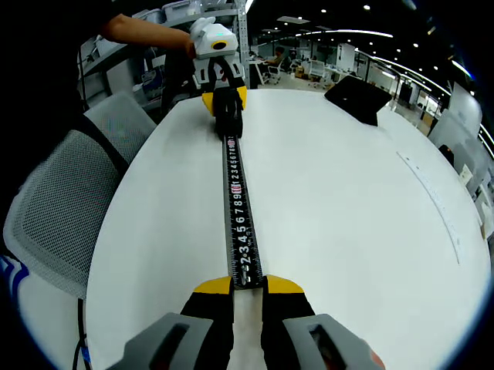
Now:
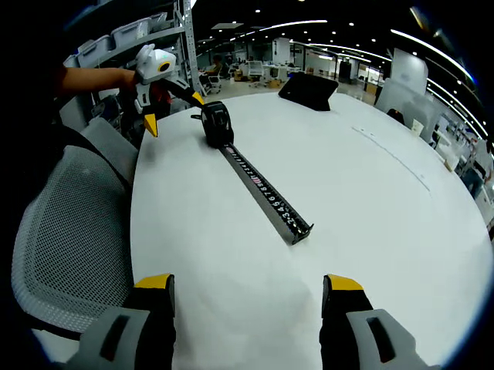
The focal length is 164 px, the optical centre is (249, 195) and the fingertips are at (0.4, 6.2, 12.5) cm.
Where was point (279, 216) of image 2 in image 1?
[235, 248]
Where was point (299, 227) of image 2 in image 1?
[251, 273]
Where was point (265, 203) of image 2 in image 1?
[228, 223]
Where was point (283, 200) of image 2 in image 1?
[251, 228]
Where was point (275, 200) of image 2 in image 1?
[243, 224]
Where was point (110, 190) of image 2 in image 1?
[106, 166]
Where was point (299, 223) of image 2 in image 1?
[253, 269]
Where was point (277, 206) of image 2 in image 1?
[240, 234]
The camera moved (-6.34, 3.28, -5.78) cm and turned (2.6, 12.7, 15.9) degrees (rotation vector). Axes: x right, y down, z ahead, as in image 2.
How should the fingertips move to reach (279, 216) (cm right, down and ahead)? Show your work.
In image 1: (235, 248)
Lens distortion: small
Without the rotation = (235, 248) rotated by (-2.6, -12.7, -15.9) degrees = (214, 265)
Parallax in x = 214 − 279 = -65 px
Pixels from centre = 214 − 249 = -35 px
Depth = (focal length × move right − pixels from centre × move ahead) ÷ parallax = (164 × (-6.34) − (-35) × (-5.78)) ÷ (-65) = (-1039.76 − 202.3) ÷ (-65) = -1242.06 ÷ (-65) = 19.1 cm
Right of the camera = (x − centre x) × depth ÷ focal length = (279 − 249) × 19.1 ÷ 164 = 3.5 cm
Down from the camera = (y − centre y) × depth ÷ focal length = (216 − 195) × 19.1 ÷ 164 = 2.4 cm
Offset = (right, down, depth) − fingertips = (3.5, 2.4, 19.1) − (0.4, 6.2, 12.5) = (3.1, -3.8, 6.6) cm
Between the fingers? no
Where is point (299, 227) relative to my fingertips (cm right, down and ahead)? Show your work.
In image 1: (251, 273)
Lens distortion: small
Without the rotation = (251, 273) rotated by (-2.6, -12.7, -15.9) degrees = (238, 284)
Parallax in x = 238 − 299 = -61 px
Pixels from centre = 238 − 249 = -11 px
Depth = (focal length × move right − pixels from centre × move ahead) ÷ parallax = (164 × (-6.34) − (-11) × (-5.78)) ÷ (-61) = (-1039.76 − 63.58) ÷ (-61) = -1103.34 ÷ (-61) = 18.1 cm
Right of the camera ≈ 5.7 cm
Down from the camera ≈ 3.6 cm
Offset = (right, down, depth) − fingertips = (5.7, 3.6, 18.1) − (0.4, 6.2, 12.5) = (5.3, -2.6, 5.6) cm
Between the fingers? no
